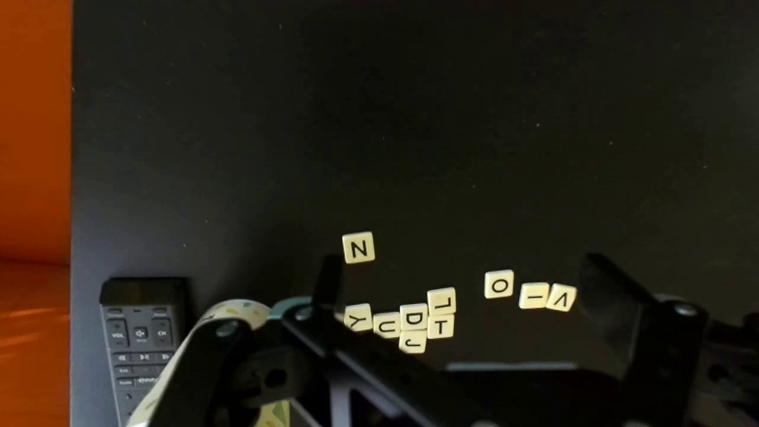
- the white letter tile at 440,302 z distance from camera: 29.8 centimeters.
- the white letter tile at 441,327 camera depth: 30.7 centimeters.
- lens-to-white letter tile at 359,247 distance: 27.8 centimeters.
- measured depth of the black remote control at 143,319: 26.1 centimeters.
